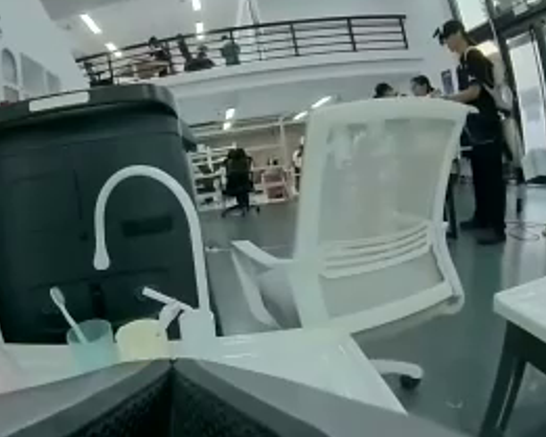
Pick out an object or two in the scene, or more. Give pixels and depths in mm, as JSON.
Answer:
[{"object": "faucet", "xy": [145, 172], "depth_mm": 442}]

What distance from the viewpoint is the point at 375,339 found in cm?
72.0

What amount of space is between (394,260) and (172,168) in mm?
587

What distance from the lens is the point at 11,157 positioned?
53.0cm

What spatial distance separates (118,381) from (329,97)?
637.7 cm

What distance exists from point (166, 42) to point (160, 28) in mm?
349

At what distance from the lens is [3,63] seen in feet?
4.395

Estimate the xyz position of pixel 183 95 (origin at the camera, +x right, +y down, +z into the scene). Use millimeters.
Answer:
(-1559, -2270, 5339)

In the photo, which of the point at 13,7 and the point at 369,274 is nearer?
the point at 369,274

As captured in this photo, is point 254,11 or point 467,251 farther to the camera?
point 254,11

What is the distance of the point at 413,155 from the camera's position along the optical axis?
0.713m

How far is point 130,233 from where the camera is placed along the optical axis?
0.649m

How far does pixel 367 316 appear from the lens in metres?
0.706

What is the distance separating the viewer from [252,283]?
0.927m

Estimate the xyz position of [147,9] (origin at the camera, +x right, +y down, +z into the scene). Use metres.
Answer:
(-2.108, -3.907, 4.825)

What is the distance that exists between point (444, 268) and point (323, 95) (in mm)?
5599

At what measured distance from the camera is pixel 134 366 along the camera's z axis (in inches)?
3.64

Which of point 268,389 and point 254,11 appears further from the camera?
point 254,11
